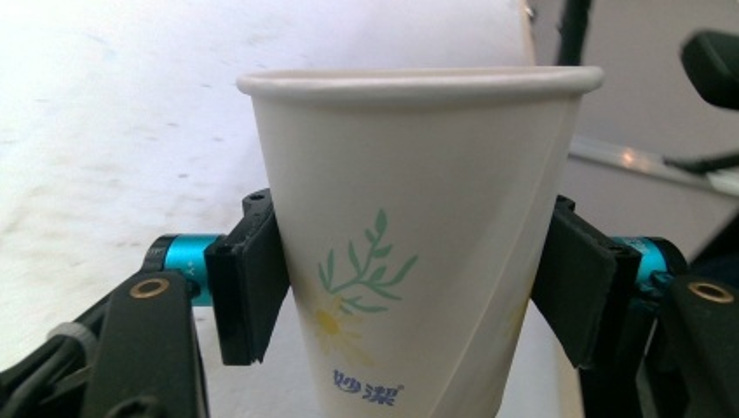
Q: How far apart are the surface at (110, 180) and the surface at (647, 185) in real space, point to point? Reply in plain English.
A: About 118.7cm apart.
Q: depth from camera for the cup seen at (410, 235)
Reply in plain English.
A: Close to 6.3cm.
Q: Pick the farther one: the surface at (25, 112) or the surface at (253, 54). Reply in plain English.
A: The surface at (253, 54) is further away.
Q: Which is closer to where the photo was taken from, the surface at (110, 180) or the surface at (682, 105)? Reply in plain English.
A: I'd say the surface at (110, 180).
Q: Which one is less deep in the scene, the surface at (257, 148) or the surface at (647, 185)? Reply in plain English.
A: The surface at (257, 148) is in front.
